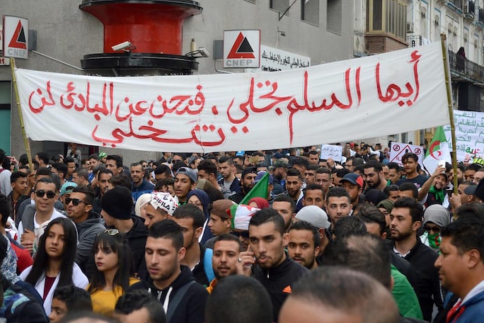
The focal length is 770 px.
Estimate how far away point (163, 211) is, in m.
6.66
